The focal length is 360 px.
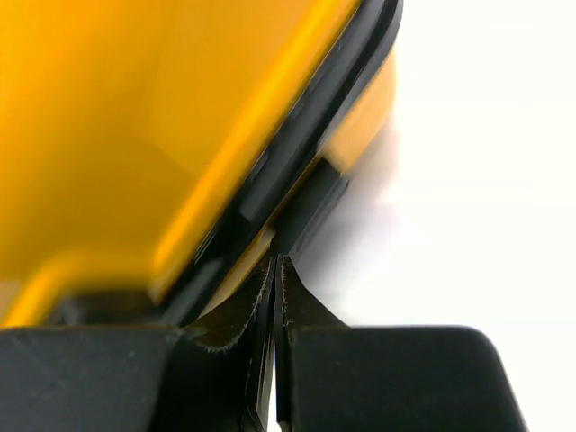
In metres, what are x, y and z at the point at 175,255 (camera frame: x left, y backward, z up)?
(0.038, -0.117, -0.012)

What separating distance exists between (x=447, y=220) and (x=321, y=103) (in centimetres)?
14.4

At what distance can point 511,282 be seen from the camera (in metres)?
0.206

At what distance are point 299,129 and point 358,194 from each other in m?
0.136

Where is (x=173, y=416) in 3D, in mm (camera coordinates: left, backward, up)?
(11, -33, -19)

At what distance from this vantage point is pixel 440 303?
218 mm

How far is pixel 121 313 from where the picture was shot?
0.371 feet

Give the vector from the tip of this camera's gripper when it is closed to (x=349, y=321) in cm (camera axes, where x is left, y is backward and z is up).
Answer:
(-4.5, -8.8, -5.0)

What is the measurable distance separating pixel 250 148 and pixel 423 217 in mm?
154

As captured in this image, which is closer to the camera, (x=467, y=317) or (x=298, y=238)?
(x=298, y=238)

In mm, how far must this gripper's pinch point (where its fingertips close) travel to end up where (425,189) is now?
131

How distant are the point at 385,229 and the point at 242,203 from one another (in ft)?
0.460

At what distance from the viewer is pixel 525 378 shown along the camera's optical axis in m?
0.196

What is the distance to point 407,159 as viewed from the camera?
23.9 centimetres

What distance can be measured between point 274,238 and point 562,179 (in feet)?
0.573

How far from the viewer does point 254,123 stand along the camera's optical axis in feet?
0.369

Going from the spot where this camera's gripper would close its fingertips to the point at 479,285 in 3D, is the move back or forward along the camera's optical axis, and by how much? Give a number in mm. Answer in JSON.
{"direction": "forward", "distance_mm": 63}

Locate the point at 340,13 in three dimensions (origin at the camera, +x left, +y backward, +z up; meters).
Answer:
(-0.016, -0.111, 0.064)

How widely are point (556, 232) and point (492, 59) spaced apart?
0.385ft

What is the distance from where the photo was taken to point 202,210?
116 mm

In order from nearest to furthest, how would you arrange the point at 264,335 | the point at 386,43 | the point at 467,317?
the point at 264,335
the point at 386,43
the point at 467,317

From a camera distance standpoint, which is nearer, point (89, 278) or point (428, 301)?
point (89, 278)

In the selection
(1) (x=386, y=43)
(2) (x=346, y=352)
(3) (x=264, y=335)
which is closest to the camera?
(2) (x=346, y=352)

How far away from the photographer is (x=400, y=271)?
0.230 metres

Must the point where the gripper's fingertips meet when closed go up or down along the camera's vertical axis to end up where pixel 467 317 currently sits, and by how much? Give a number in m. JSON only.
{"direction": "down", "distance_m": 0.040}

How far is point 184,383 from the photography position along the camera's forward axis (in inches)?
1.43

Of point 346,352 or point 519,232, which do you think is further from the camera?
point 519,232
